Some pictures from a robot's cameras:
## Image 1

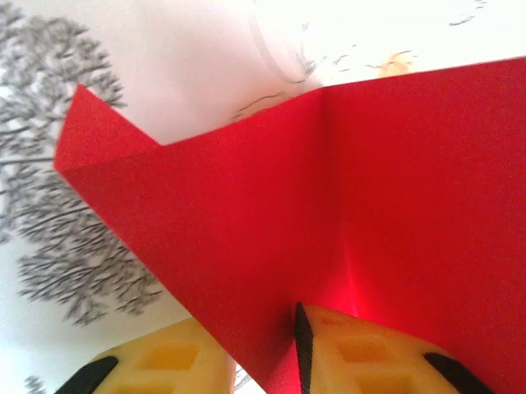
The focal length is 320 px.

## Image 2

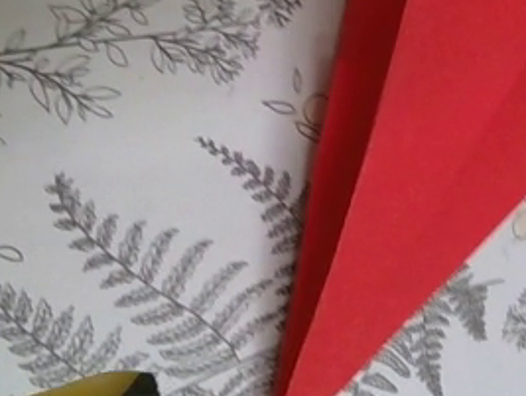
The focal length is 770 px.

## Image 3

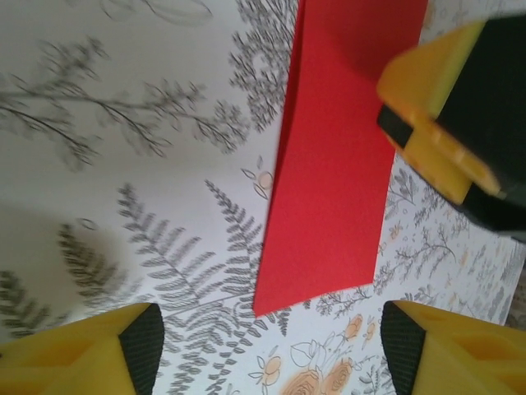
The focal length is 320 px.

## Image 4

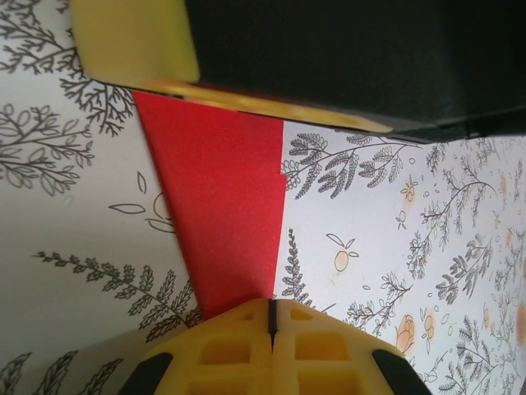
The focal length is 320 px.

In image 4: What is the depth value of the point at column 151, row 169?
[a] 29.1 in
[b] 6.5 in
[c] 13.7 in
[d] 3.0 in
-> d
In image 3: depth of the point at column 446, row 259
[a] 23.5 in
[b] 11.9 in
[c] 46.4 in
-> b
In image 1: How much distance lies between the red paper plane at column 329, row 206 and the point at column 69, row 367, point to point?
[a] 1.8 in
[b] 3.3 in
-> b
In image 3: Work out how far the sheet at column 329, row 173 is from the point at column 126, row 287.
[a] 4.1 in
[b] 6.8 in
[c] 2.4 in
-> a
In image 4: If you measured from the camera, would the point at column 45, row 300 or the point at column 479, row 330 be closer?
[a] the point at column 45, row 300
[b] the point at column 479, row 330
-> a
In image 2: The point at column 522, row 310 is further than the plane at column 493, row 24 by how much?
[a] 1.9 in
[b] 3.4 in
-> a
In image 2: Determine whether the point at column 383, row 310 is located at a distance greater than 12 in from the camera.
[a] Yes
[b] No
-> b
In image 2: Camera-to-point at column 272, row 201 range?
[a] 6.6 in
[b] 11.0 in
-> a
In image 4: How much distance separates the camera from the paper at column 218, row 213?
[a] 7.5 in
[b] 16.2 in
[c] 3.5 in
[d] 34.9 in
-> c
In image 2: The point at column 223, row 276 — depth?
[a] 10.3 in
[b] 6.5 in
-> b
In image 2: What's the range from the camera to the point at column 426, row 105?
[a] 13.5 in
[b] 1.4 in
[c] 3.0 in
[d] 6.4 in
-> d
